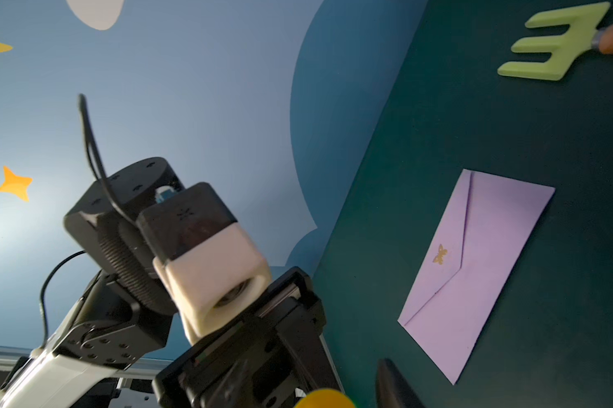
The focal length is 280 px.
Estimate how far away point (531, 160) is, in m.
0.30
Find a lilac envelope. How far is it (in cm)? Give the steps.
Pixel: (494, 208)
Opposite edges: (422, 348), (509, 178)
Apparent size = sqrt((509 - 422)^2 + (348 - 178)^2) = 191 px
Real size: about 21.9 cm
Depth = focal length * real size / apparent size = 280 * 21.9 / 191 = 32.1 cm
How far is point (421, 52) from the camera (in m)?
0.53
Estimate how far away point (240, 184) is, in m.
0.60
